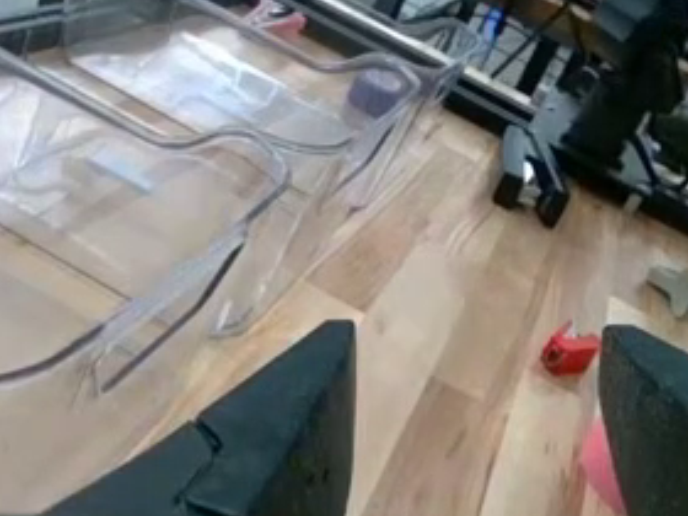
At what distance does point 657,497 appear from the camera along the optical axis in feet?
0.282

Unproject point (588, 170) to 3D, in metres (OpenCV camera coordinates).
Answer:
(0.226, -0.081, 0.717)

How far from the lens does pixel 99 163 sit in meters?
0.448

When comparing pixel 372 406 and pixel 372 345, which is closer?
pixel 372 406

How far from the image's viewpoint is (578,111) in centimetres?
72.8

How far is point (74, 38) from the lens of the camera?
56.4 cm

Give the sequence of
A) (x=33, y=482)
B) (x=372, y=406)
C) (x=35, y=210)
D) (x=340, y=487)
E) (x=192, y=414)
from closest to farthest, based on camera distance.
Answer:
(x=340, y=487) → (x=33, y=482) → (x=192, y=414) → (x=372, y=406) → (x=35, y=210)

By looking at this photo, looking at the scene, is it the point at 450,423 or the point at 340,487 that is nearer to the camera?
the point at 340,487

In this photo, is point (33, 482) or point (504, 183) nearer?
point (33, 482)

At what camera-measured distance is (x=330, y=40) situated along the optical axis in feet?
2.571

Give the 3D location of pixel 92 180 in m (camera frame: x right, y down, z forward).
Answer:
(-0.132, -0.041, 0.433)

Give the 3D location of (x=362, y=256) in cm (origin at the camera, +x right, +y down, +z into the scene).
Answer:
(1.2, -0.1, 47.2)

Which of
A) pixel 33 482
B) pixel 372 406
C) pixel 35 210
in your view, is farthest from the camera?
pixel 35 210

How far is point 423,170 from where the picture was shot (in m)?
0.614

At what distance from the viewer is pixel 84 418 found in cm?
30.2

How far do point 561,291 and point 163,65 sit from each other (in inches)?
12.93

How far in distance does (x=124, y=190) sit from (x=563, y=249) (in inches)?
12.77

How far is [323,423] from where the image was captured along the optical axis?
83mm

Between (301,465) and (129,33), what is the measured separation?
0.598 metres

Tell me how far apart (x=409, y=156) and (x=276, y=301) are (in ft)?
0.842

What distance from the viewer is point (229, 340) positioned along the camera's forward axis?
36.9 centimetres

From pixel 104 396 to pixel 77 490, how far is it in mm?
46

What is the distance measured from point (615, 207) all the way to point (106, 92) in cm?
44.4
